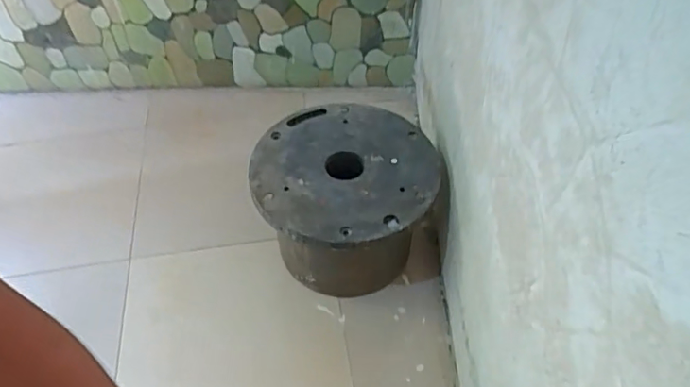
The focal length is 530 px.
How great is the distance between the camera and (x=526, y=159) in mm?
823

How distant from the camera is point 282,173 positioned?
1.38 m

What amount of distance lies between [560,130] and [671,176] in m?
0.24

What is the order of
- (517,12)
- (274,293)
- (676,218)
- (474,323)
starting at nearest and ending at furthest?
(676,218) → (517,12) → (474,323) → (274,293)

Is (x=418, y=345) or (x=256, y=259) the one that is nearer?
(x=418, y=345)

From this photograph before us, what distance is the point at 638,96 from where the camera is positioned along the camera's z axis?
0.51 metres

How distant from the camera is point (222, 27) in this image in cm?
195.8

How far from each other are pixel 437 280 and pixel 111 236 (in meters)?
1.04

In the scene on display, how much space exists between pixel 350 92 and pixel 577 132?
165.5cm

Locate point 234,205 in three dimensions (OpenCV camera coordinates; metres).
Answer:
(-0.367, 0.039, 1.774)

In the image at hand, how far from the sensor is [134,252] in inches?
65.20

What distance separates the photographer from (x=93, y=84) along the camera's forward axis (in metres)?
2.11

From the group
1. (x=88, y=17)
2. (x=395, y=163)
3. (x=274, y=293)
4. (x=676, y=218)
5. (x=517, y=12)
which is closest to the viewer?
(x=676, y=218)

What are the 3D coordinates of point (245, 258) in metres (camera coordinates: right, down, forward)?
(-0.311, 0.202, 1.659)

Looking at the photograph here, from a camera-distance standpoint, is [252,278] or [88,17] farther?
[88,17]

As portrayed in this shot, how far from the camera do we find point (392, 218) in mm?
1301

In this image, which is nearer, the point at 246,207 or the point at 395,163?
the point at 395,163

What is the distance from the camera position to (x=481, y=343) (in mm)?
1164

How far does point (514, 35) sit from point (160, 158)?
58.12 inches

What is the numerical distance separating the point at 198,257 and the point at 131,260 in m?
0.20

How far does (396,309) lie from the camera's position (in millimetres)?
1507

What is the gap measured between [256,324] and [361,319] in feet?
1.11

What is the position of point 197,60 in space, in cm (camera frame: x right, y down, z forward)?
(-57.0, -51.2, 205.1)
